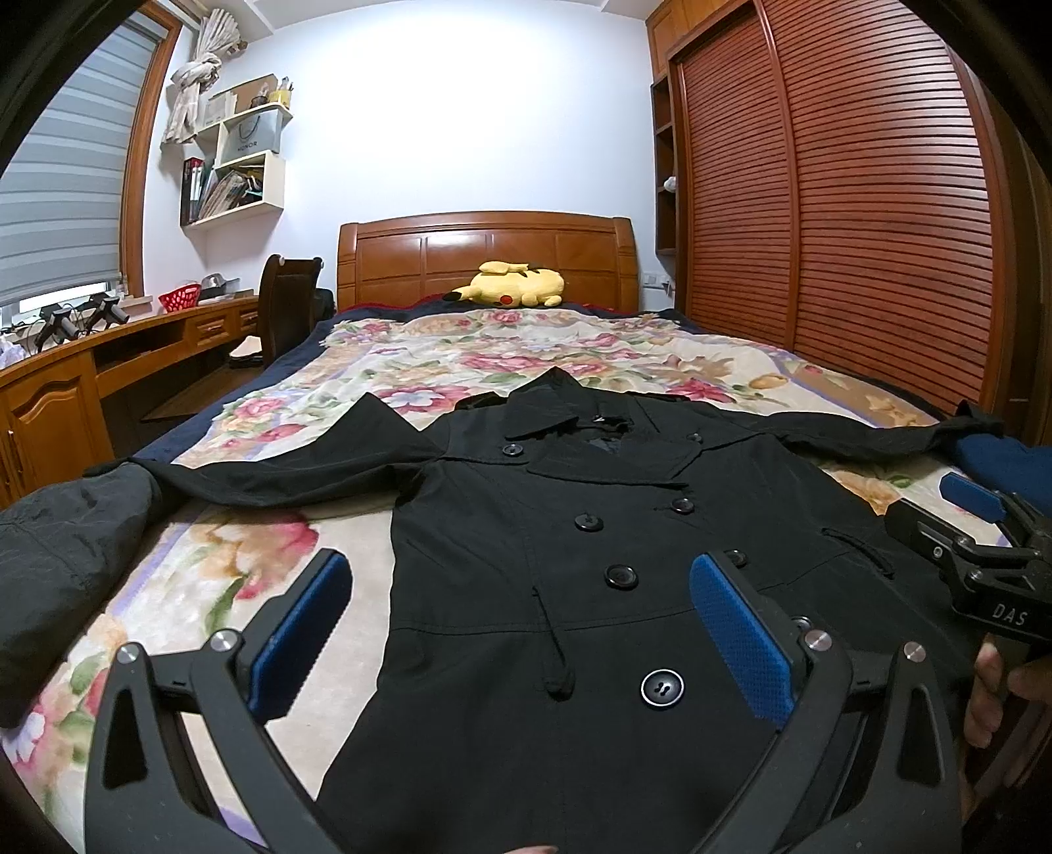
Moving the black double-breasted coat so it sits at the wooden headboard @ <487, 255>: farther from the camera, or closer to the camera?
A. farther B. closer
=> A. farther
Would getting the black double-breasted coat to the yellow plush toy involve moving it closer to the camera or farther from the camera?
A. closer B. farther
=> B. farther
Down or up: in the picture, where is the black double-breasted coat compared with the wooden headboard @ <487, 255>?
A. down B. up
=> A. down
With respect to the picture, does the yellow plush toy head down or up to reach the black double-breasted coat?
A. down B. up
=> A. down
